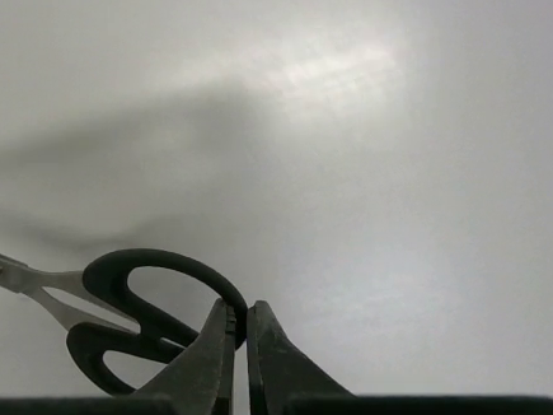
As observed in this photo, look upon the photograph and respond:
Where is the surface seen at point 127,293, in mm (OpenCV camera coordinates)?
(-44, 25, 143)

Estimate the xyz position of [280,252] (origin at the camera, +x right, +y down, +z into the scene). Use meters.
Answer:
(0.001, 0.019, 0.212)

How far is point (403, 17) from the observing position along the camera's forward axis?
20.3 centimetres

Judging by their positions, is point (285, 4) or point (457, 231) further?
point (457, 231)

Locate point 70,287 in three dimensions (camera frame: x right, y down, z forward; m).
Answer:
(-0.061, 0.024, 0.144)

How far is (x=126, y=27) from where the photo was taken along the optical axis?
7.58 inches

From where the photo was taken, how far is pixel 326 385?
8.3 centimetres

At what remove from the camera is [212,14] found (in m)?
0.195

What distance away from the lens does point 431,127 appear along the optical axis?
0.211 metres

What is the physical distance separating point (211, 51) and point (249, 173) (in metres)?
0.050

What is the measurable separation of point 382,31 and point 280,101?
0.048 meters

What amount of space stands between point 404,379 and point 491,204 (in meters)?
0.087

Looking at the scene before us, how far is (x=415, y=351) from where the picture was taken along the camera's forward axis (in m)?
0.226

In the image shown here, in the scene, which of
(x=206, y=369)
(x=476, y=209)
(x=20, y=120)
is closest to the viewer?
(x=206, y=369)

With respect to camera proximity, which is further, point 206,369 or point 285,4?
point 285,4

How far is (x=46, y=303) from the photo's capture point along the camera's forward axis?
0.148 meters

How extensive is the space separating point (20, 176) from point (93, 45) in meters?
0.060

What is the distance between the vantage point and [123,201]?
0.202 metres

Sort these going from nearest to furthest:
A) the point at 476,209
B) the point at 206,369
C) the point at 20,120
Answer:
the point at 206,369, the point at 20,120, the point at 476,209

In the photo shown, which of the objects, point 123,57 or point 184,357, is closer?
point 184,357

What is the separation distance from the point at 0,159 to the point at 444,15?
186 mm

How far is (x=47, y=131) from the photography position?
19.5 centimetres
